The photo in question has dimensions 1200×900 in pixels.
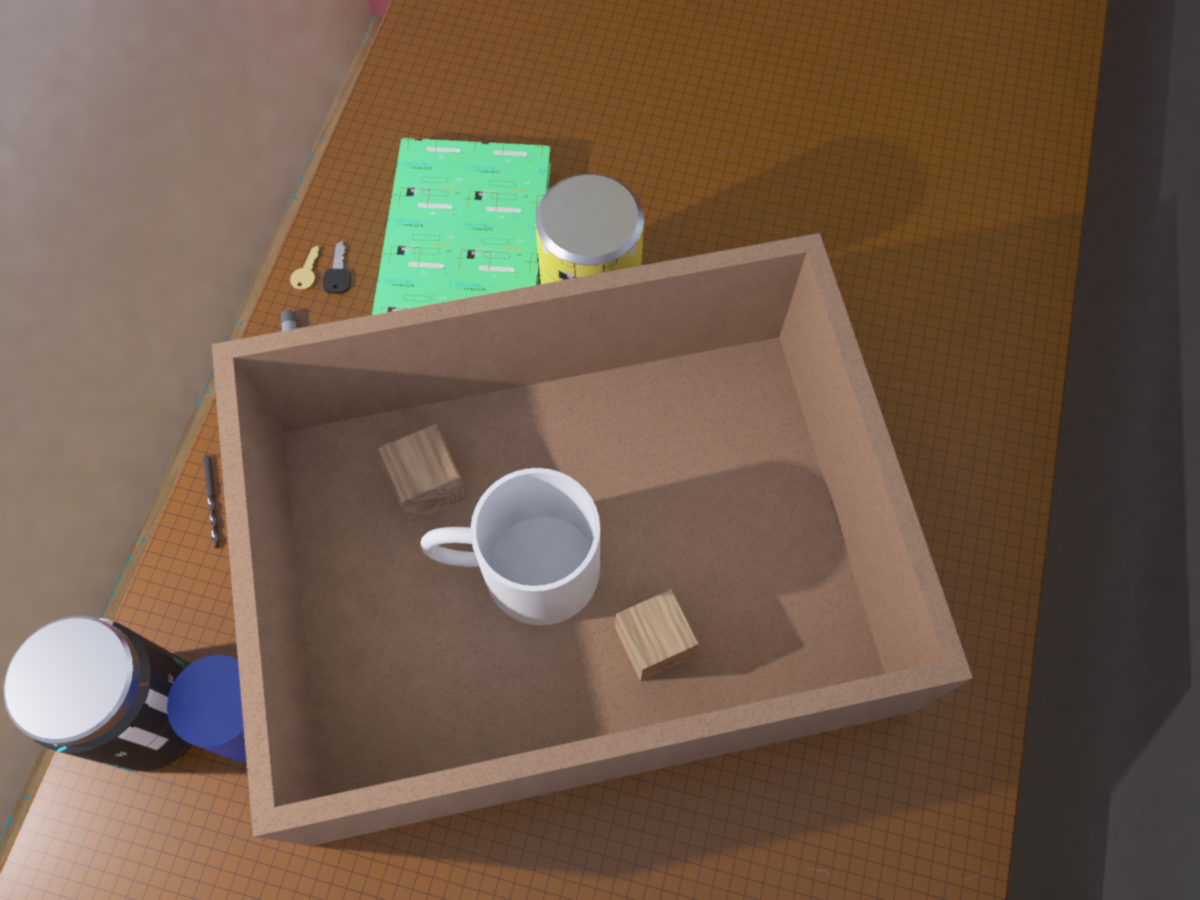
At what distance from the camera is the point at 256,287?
1.562 meters

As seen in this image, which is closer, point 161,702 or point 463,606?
point 161,702

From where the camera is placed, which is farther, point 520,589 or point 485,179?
point 485,179

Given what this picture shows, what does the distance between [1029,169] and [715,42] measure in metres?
0.284

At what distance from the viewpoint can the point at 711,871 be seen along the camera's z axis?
0.673 m

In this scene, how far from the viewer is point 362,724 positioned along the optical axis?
0.704 meters

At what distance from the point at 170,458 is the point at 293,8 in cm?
64.4

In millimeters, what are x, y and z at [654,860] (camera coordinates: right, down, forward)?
(34, 258, 675)

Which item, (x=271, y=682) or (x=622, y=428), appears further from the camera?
(x=622, y=428)

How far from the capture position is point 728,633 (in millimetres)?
727

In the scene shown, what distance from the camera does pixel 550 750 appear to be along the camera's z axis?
58.4 cm

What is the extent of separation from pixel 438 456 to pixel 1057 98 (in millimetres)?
605

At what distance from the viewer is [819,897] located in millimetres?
667

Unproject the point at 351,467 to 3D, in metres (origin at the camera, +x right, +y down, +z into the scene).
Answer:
(-0.179, 0.013, 0.773)

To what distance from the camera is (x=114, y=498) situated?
4.402 feet

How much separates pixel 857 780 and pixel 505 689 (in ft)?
0.775

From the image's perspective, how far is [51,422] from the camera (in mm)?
1177
